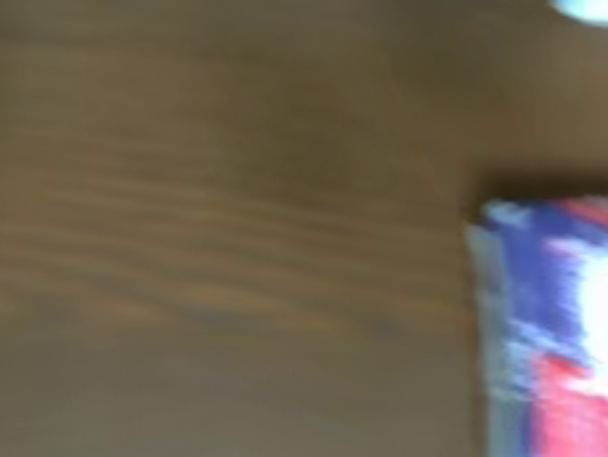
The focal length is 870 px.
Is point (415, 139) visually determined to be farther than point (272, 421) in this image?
Yes

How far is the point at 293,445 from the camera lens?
0.423 meters

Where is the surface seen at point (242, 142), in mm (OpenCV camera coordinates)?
(-32, -46, 462)

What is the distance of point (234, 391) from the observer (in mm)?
429

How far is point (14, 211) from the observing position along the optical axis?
1.472 feet

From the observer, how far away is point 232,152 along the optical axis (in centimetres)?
46.0

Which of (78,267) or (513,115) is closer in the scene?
(78,267)

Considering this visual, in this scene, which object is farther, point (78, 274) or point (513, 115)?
point (513, 115)

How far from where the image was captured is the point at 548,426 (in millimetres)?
373

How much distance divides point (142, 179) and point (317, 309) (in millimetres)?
113

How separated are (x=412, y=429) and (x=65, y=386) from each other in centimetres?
16.8

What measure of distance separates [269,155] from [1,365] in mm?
166

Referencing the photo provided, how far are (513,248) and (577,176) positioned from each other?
8.8cm

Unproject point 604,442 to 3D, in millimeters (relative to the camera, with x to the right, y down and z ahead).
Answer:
(131, 93, 371)

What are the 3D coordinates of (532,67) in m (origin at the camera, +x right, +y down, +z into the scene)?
(0.131, -0.092, 0.480)

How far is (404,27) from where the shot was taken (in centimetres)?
48.3

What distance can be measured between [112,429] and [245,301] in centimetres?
8.6

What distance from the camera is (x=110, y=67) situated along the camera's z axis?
0.470 meters

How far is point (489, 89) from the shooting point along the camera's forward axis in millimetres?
475

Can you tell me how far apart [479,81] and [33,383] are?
0.916ft

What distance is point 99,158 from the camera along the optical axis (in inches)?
18.01
